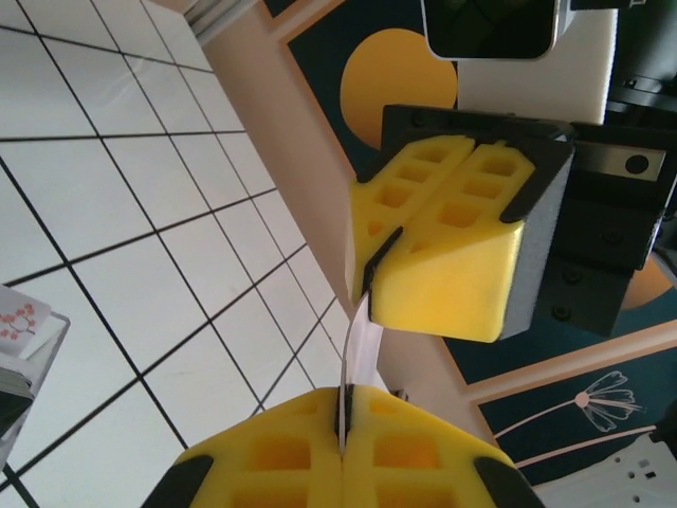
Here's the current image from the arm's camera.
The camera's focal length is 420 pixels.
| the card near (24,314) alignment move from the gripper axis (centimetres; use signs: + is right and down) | -15.3, 4.2 |
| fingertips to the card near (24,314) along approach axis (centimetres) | 9.8 |
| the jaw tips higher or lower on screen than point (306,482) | higher |
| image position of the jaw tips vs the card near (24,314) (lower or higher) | lower |
